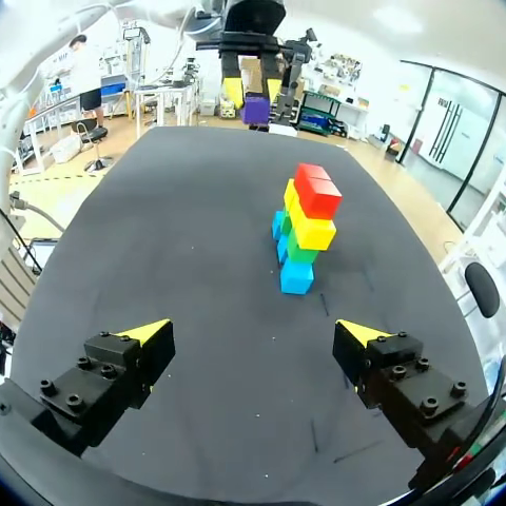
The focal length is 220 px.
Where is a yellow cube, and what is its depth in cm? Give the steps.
Pixel: (314, 234)
Opposite edges: (308, 249), (316, 219)
Size in pixels = √((316 - 308)² + (249 - 219)²) = 31 px
Physical size ≈ 3.0 cm
Depth = focal length × physical size / size in pixels = 220 × 3.0 / 31 = 21.3 cm
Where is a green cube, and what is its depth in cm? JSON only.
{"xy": [300, 255], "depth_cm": 23.3}
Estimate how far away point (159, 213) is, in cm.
31.3
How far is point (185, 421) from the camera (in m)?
0.14
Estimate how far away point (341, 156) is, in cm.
64.4
